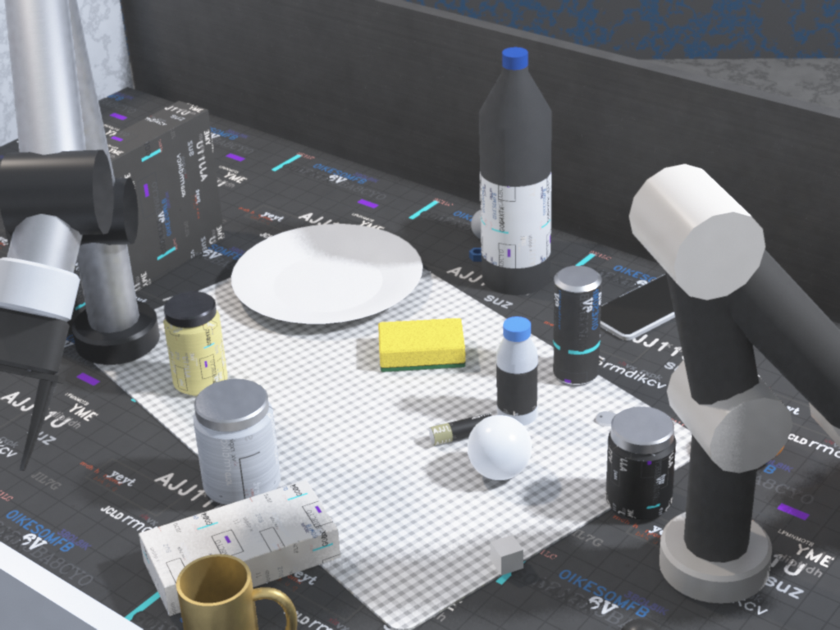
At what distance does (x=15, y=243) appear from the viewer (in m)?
1.327

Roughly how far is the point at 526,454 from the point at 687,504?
0.202m

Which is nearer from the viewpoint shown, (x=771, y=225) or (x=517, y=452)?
(x=517, y=452)

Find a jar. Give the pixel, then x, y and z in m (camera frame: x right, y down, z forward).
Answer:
(641, 463), at (0.218, 0.146, 1.458)

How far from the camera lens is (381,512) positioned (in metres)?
1.530

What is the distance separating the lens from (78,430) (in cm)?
167.4

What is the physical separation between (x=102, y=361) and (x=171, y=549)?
0.398 metres

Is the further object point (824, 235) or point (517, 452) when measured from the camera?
point (824, 235)

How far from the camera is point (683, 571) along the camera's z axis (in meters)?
1.397

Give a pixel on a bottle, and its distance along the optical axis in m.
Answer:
[515,180], 1.788 m

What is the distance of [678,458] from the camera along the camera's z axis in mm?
1584

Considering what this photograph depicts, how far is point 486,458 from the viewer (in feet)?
5.014

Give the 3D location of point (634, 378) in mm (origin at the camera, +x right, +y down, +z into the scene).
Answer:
(249, 74, 1715)

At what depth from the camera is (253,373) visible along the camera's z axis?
1.749 m

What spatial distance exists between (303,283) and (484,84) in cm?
37.8

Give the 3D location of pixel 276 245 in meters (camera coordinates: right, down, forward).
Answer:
(-0.190, -0.092, 1.968)

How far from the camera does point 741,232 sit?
1182mm

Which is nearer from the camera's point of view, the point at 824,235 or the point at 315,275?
the point at 824,235

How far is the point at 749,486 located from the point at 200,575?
0.507 m
